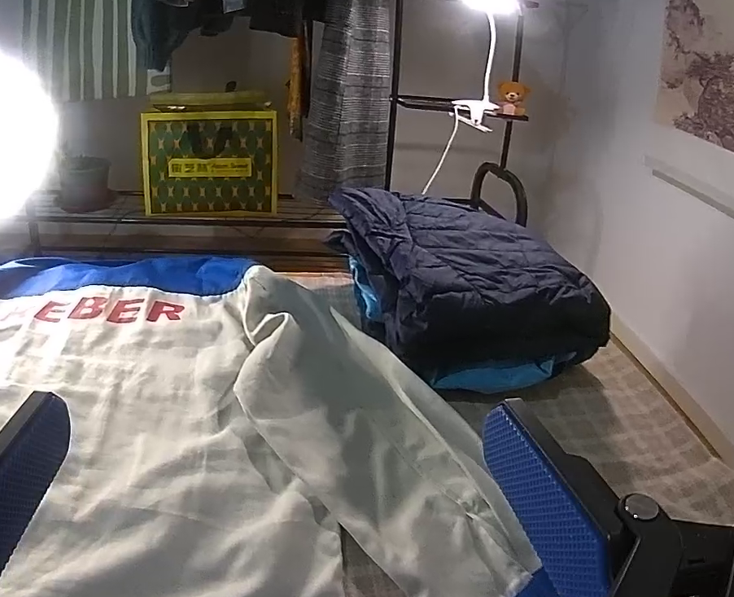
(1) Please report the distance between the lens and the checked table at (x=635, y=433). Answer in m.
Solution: approx. 0.545 m
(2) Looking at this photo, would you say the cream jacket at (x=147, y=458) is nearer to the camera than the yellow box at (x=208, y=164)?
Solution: yes
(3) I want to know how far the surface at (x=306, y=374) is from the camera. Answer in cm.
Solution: approx. 54.5 cm
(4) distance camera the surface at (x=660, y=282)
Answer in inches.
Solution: approx. 48.6 in
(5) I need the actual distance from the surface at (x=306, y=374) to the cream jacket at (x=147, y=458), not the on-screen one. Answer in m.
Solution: approx. 0.196 m
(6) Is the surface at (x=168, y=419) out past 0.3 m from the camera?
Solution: yes
